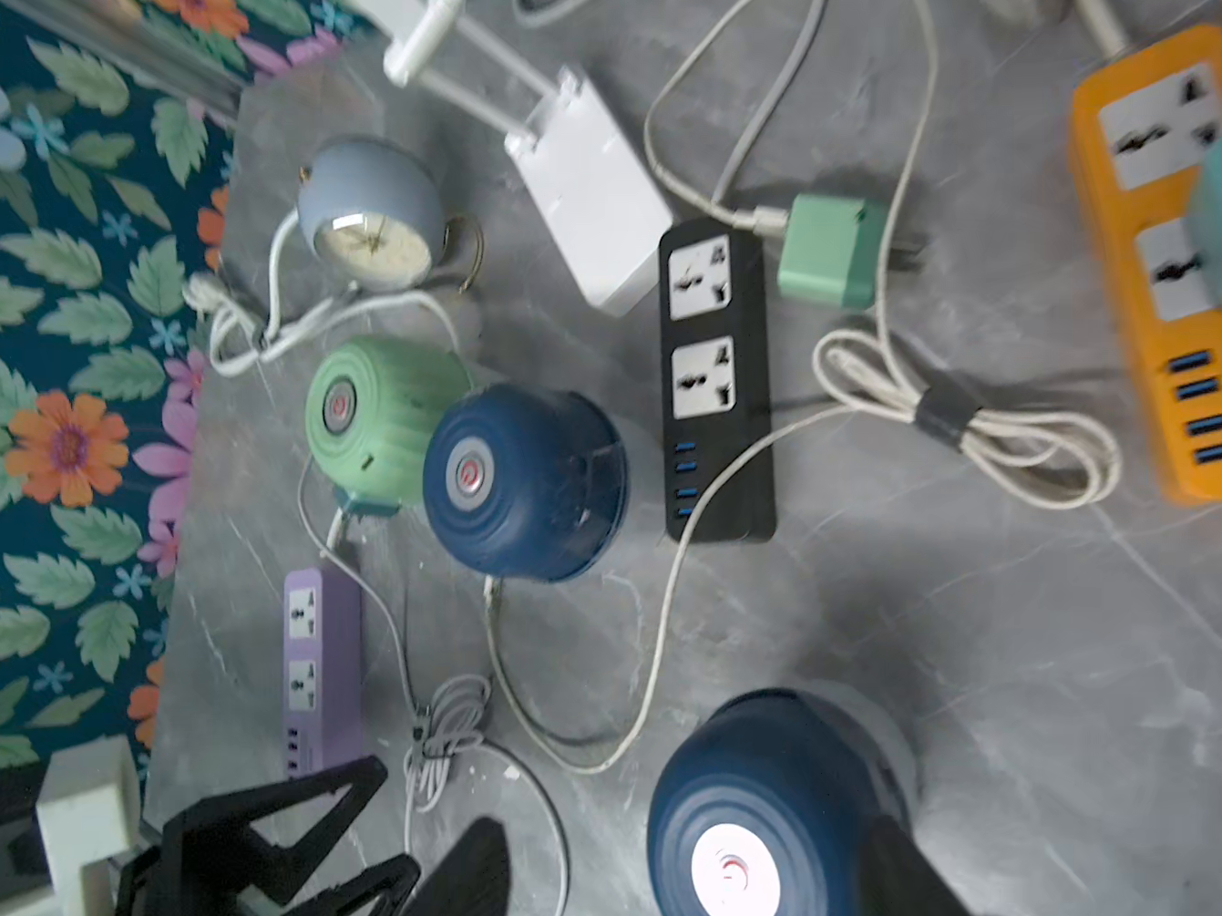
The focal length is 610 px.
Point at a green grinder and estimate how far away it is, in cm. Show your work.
Position in the image: (384, 392)
Edge pixels: (345, 492), (409, 342)
Span in pixels = √((409 - 345)² + (492 - 342)²) = 163 px
True span ≈ 8.1 cm
Distance from the camera = focal length · true span / span in pixels = 610 · 8.1 / 163 = 30.3 cm
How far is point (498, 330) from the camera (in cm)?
43.2
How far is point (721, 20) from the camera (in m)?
0.360
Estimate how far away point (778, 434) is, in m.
0.298
